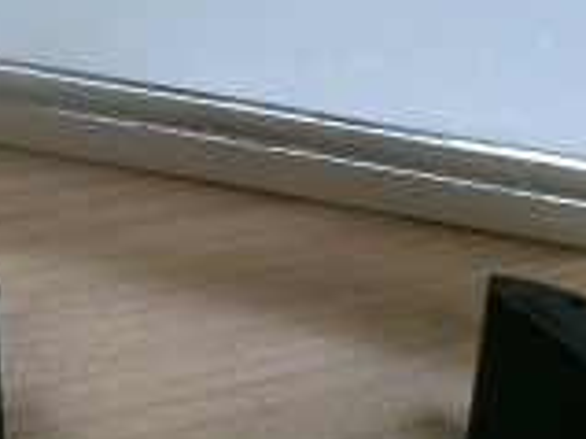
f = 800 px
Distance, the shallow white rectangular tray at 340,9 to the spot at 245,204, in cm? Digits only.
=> 4.4
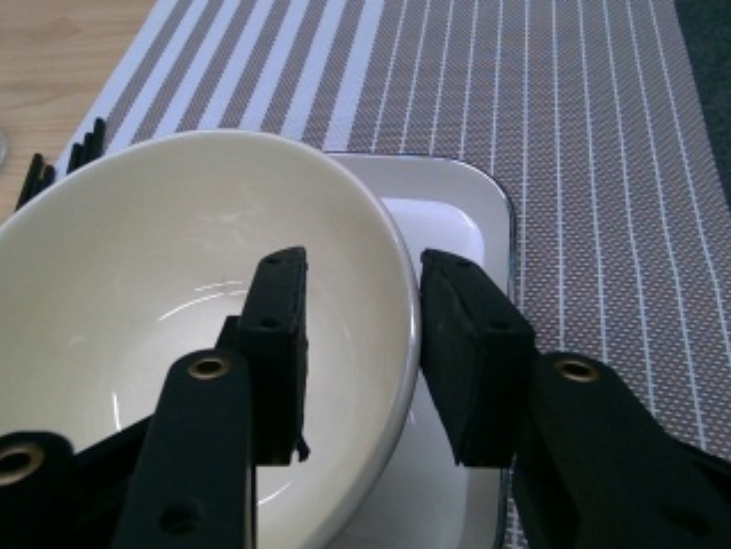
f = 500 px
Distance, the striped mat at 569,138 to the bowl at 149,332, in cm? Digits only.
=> 18.4
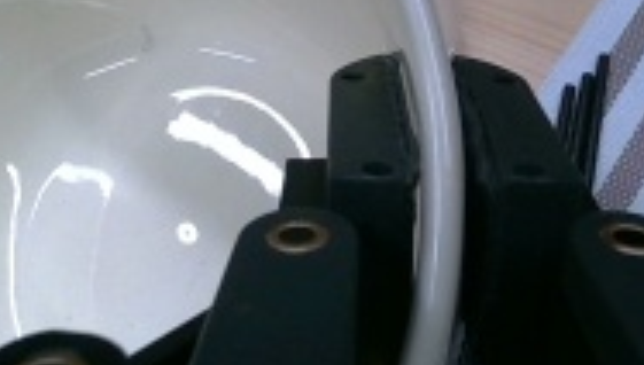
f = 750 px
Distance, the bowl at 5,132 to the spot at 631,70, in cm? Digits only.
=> 21.2
